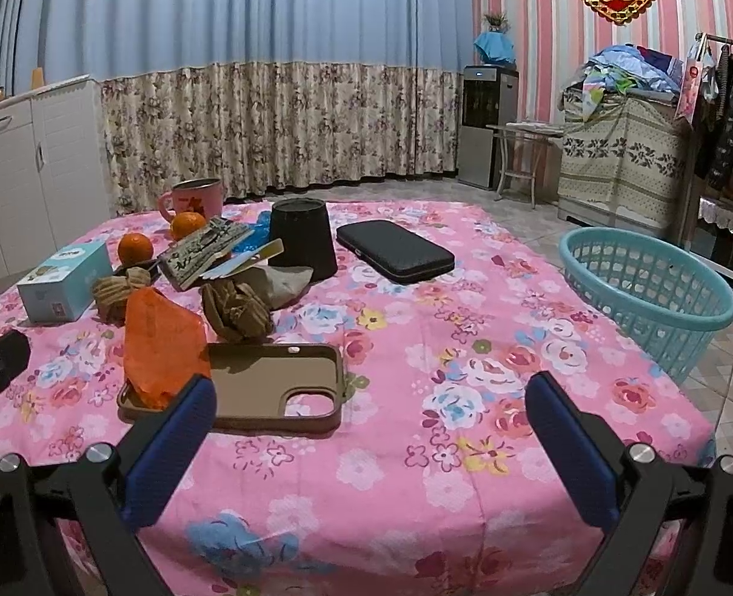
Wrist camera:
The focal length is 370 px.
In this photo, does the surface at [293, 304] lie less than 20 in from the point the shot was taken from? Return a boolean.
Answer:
True
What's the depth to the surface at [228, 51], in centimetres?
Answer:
187.4 cm
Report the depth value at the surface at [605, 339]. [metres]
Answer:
0.273 m
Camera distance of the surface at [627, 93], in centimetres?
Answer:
147.9 cm
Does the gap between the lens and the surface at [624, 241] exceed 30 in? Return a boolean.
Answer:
False
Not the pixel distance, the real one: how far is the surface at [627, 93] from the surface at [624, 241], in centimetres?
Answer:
182.5 cm
